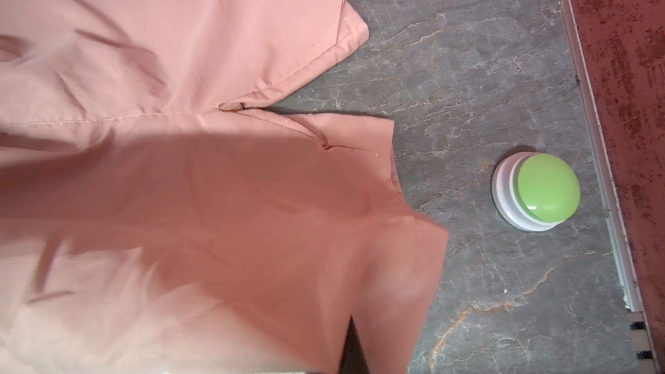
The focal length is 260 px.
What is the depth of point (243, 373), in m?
0.107
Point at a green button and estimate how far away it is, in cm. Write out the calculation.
Pixel: (547, 184)
Edges: (547, 154), (547, 221)
Size in the image = 221 - 154 = 67 px
Actual size ≈ 7.0 cm
Depth = focal length · actual size / size in the image = 260 · 7.0 / 67 = 27.2 cm
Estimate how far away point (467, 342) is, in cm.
28.1
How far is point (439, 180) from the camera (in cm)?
31.3
